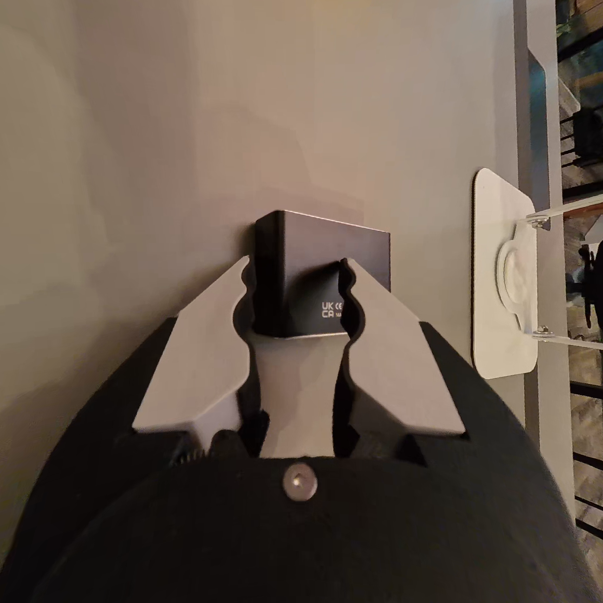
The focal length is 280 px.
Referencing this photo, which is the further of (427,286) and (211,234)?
(427,286)

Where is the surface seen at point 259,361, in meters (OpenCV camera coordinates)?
(-0.023, 0.033, 0.158)

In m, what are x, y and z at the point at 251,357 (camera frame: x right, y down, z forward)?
(-0.014, 0.015, 0.079)

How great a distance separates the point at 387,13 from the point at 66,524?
0.340 m

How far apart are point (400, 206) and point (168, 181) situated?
0.175 meters

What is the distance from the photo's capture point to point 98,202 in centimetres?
11.6

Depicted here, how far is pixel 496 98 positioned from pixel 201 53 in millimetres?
364

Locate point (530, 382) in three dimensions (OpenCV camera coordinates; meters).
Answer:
(0.296, 0.103, 0.374)

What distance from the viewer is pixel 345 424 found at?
0.611 feet

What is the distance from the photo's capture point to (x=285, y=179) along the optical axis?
0.167 metres

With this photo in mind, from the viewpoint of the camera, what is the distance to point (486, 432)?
0.063 meters

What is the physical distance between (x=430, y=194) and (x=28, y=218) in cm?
27.3

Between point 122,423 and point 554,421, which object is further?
point 554,421

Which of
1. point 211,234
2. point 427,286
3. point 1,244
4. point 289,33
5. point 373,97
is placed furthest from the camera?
point 427,286

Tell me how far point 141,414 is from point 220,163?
0.126 metres

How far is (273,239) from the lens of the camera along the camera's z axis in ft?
0.433

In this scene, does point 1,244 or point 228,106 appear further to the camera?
point 228,106

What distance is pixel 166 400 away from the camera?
68 millimetres

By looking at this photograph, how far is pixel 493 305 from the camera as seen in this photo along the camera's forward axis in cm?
31.1

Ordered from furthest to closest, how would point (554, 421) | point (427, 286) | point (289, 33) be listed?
point (554, 421), point (427, 286), point (289, 33)

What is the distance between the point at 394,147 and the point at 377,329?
197 millimetres

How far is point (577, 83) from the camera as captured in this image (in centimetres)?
293.6

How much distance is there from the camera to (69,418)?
11.2 cm
